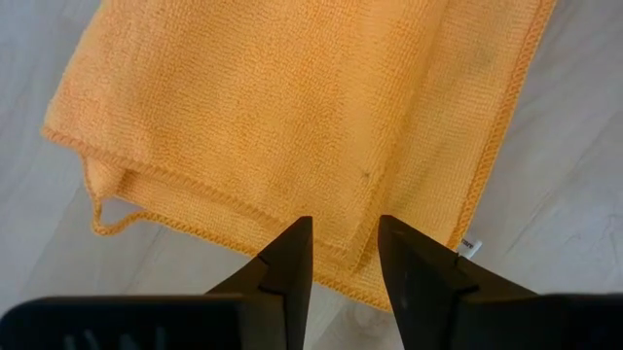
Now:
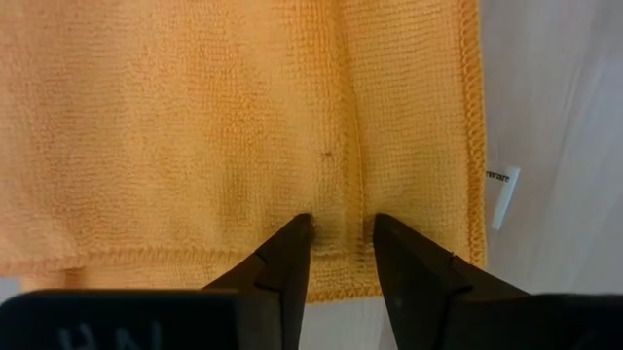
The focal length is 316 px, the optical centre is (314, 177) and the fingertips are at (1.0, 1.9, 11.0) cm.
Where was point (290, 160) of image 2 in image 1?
[338, 167]
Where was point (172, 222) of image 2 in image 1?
[229, 171]
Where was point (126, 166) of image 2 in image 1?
[213, 115]
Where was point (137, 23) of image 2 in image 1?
[274, 20]
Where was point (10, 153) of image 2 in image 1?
[142, 70]
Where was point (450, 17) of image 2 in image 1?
[487, 123]
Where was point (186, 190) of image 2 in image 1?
[251, 153]
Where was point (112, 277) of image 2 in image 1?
[155, 191]
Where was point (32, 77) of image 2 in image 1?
[184, 24]
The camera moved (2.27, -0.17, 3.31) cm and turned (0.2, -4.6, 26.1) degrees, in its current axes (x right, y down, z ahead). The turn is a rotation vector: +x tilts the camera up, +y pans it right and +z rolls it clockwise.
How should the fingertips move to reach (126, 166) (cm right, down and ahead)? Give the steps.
Same point in image 1: (213, 115)
Lens distortion: small
Without the rotation = (213, 115) rotated by (-0.2, 4.6, -26.1) degrees = (223, 162)
Shift in x = 223 - 126 = 97 px
Pixels from centre = 223 - 314 = -91 px
Depth = (focal length · move right - pixels from centre · move ahead) / shift = (316 · 2.27 - (-91) · 3.31) / 97 = (717.32 - (-301.21)) / 97 = 1018.53 / 97 = 10.5 cm
Right of the camera = (x - centre x) · depth / focal length = (126 - 314) · 10.5 / 316 = -6.2 cm
Down from the camera = (y - centre y) · depth / focal length = (166 - 177) · 10.5 / 316 = -0.4 cm
From the fingertips = (right, down, depth) - fingertips = (-6.2, -0.4, 10.5) - (1.0, 1.9, 11.0) = (-7.2, -2.3, -0.5) cm
Would the fingertips close on that exact spot? no
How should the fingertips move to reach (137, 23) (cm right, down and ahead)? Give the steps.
Same point in image 1: (274, 20)
Lens distortion: small
Without the rotation = (274, 20) rotated by (-0.2, 4.6, -26.1) degrees = (235, 51)
Shift in x = 235 - 137 = 98 px
Pixels from centre = 235 - 314 = -79 px
Depth = (focal length · move right - pixels from centre · move ahead) / shift = (316 · 2.27 - (-79) · 3.31) / 98 = (717.32 - (-261.49)) / 98 = 978.81 / 98 = 10.0 cm
Right of the camera = (x - centre x) · depth / focal length = (137 - 314) · 10.0 / 316 = -5.6 cm
Down from the camera = (y - centre y) · depth / focal length = (23 - 177) · 10.0 / 316 = -4.9 cm
From the fingertips = (right, down, depth) - fingertips = (-5.6, -4.9, 10.0) - (1.0, 1.9, 11.0) = (-6.6, -6.8, -1.0) cm
Would the fingertips close on that exact spot? no
